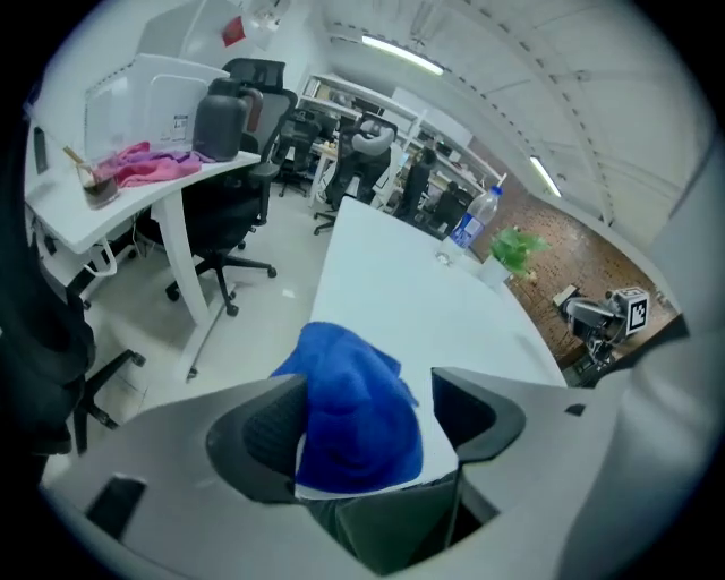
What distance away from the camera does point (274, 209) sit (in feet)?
5.51

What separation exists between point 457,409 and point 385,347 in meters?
0.10

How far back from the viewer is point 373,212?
0.48 metres

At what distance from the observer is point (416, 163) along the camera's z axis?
1.17 meters

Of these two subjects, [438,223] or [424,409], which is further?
[438,223]

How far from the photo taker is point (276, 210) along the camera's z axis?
66.22 inches

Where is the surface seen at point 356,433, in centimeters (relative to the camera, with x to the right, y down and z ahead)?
(-0.7, 9.9, 9.5)

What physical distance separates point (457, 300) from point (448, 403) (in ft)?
0.94

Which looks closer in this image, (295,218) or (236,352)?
(236,352)

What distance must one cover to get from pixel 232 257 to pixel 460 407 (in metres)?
1.14

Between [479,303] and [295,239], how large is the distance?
148.8cm

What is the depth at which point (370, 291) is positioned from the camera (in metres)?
0.23

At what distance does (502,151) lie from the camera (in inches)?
104.09

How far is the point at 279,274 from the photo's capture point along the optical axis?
3.594ft

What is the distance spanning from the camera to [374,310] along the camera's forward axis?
0.666 ft

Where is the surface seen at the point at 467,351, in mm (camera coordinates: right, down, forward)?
(152, 97, 226)

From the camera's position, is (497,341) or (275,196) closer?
(497,341)
